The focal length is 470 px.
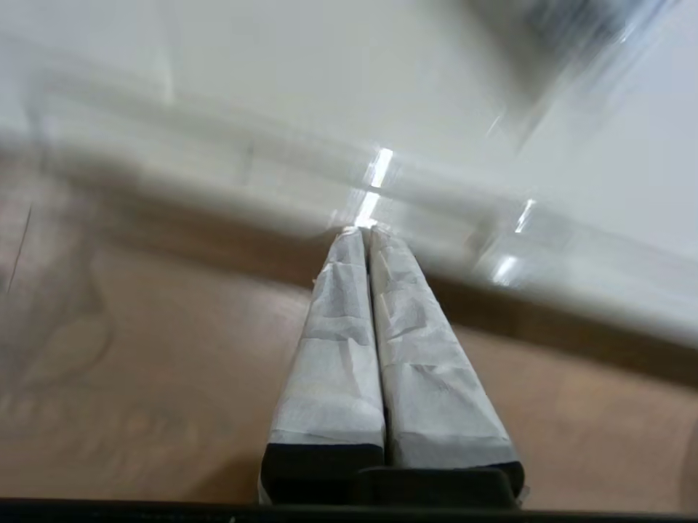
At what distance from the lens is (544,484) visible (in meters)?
0.903

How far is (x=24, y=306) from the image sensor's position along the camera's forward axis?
0.639 m

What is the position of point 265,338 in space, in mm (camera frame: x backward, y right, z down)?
(-741, -133, 122)

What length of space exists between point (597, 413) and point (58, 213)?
100.9 centimetres

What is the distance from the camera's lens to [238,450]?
0.729 metres

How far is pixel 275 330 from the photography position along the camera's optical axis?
746 mm

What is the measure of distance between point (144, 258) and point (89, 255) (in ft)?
0.246

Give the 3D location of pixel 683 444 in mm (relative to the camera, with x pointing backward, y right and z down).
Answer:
(-1005, 693, 381)

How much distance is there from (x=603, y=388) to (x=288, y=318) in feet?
2.098

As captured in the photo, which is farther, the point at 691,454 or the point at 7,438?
the point at 691,454

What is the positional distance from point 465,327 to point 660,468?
545mm

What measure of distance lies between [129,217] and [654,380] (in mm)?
1031

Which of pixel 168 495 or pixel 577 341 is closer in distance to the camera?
pixel 168 495

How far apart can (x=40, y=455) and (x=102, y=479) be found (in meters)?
0.093

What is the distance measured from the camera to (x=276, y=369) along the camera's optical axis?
0.747 meters

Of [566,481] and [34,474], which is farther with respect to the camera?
[566,481]

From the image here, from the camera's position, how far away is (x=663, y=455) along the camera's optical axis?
989mm

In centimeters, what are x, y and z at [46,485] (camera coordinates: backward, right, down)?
(-64.6, -43.5, 32.2)

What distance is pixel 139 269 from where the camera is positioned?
684 mm

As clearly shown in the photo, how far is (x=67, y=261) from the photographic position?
2.150 ft

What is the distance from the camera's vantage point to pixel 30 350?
2.104 feet
